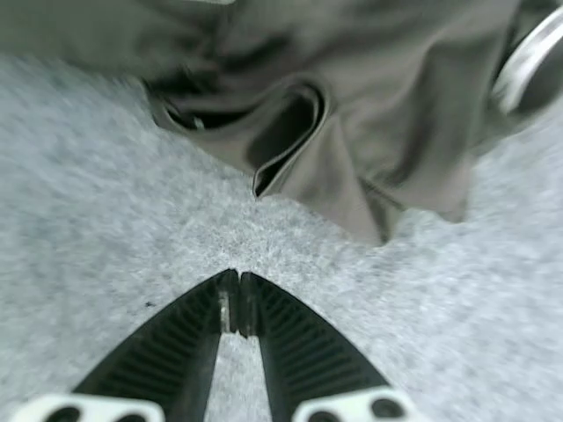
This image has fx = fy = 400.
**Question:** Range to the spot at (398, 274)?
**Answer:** About 20.6 cm.

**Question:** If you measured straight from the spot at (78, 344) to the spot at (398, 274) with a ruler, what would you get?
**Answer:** About 17.1 cm.

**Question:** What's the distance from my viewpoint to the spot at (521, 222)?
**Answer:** About 20.2 cm.

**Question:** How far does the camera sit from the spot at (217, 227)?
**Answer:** About 19.9 cm.

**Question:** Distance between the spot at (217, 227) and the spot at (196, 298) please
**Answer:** About 8.8 cm.

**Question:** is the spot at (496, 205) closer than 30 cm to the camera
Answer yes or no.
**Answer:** Yes.

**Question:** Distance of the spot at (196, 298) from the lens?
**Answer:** About 11.3 cm.

